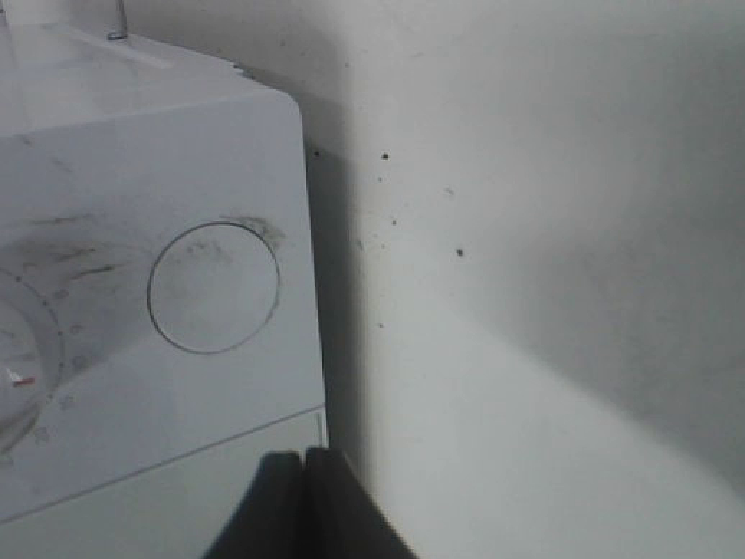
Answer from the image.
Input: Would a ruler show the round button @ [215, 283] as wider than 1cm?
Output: Yes.
